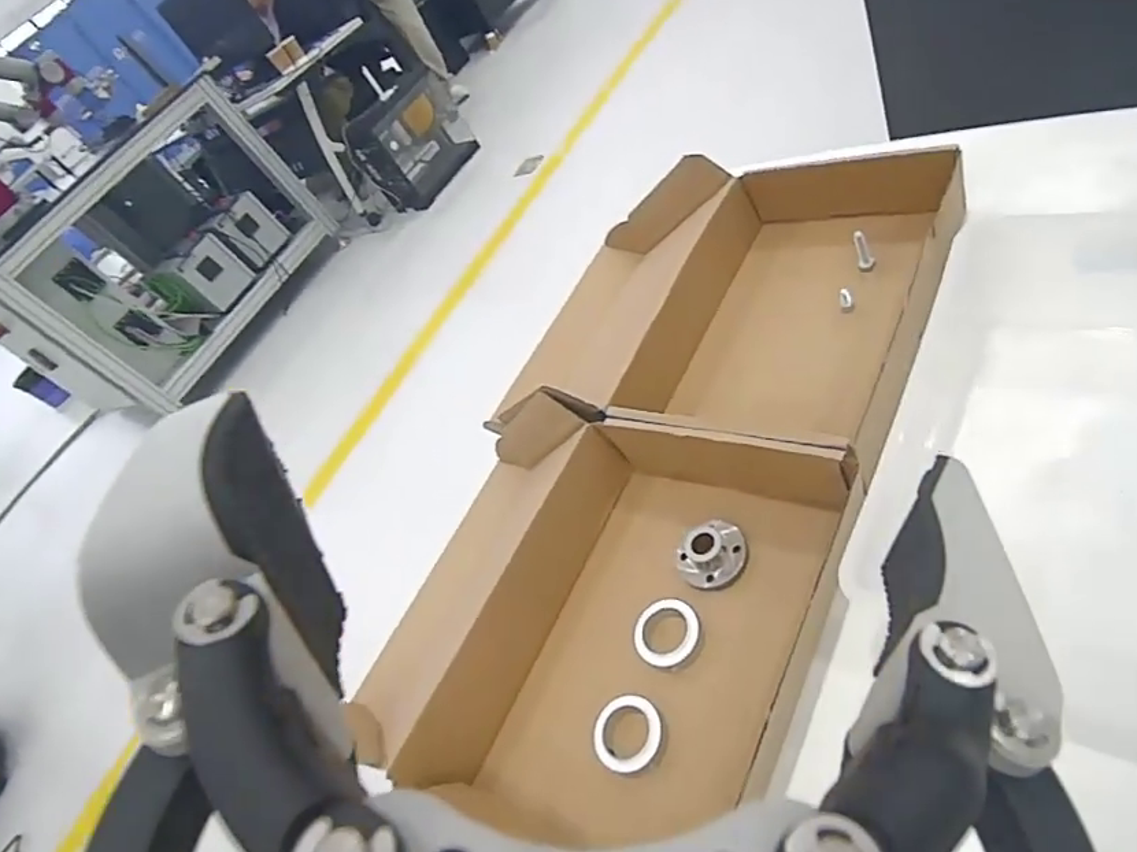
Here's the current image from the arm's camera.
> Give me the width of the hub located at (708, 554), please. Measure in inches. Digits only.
2.1
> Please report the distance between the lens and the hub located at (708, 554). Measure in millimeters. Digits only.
483
